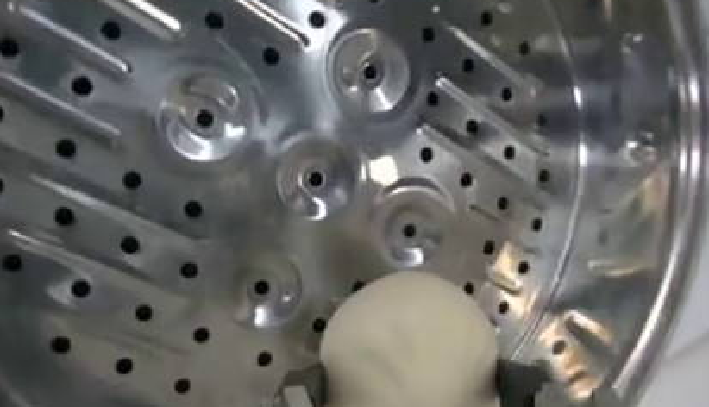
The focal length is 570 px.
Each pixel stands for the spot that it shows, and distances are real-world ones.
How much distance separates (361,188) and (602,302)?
0.416 feet

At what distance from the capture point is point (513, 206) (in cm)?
28.0

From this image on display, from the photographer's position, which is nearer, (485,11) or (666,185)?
(666,185)

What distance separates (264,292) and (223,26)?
0.11m

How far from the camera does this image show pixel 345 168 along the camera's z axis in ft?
0.83

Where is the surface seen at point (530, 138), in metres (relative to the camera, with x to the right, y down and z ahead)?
(0.087, -0.032, 0.278)

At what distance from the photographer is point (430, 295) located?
228 millimetres

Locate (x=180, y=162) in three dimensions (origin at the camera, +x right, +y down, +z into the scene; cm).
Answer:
(-6.8, -1.5, 22.9)

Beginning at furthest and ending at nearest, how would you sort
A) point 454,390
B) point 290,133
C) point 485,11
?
point 485,11
point 290,133
point 454,390

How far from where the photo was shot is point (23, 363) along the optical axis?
212 millimetres

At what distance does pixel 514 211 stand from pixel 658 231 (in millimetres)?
66

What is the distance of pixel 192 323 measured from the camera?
0.777ft

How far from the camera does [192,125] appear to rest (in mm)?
230

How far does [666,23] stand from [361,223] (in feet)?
0.49

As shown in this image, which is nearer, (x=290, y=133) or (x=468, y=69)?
(x=290, y=133)

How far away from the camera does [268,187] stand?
0.24 meters

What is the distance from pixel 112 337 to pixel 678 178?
0.791 ft

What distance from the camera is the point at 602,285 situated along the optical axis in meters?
0.26

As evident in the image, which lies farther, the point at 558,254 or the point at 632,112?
the point at 558,254

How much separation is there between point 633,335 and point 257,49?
208mm

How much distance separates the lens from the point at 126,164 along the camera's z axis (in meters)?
0.22

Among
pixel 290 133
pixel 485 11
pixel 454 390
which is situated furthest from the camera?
pixel 485 11

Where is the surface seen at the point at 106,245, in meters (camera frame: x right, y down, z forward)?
(-0.095, 0.016, 0.222)
